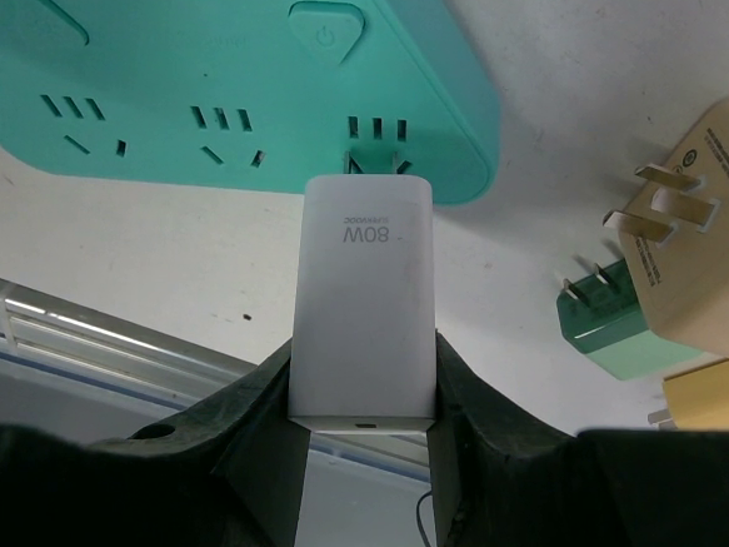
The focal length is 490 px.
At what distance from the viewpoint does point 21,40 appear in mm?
120

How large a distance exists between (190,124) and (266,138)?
0.021m

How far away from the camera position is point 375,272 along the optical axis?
0.108 metres

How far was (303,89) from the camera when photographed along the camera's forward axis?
0.391 ft

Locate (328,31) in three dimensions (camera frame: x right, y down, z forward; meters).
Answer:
(-0.008, -0.051, 0.105)

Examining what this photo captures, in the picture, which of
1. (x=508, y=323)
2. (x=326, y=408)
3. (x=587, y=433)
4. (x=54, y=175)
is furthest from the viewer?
(x=508, y=323)

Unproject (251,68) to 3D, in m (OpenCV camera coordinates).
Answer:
(-0.026, -0.048, 0.116)

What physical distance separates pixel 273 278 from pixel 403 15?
14.8 cm

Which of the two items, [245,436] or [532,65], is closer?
[245,436]

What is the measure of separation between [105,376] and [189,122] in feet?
0.797

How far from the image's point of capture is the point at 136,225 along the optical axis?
21.8 centimetres

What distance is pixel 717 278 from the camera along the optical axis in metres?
0.124

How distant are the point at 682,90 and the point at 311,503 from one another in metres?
0.426

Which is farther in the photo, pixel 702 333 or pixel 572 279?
pixel 572 279

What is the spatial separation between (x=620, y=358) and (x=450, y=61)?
14.2 centimetres

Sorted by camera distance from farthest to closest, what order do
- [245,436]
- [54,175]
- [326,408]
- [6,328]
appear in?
[6,328] > [54,175] > [326,408] > [245,436]

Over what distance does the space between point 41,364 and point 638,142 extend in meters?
0.351

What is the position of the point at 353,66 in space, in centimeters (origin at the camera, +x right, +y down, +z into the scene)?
(-0.2, -4.7, 11.2)

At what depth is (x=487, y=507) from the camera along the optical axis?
2.03 inches

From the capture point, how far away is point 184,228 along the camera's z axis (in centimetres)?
21.5

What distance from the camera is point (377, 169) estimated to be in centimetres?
13.8

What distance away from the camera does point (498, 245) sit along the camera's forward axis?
19.7 centimetres
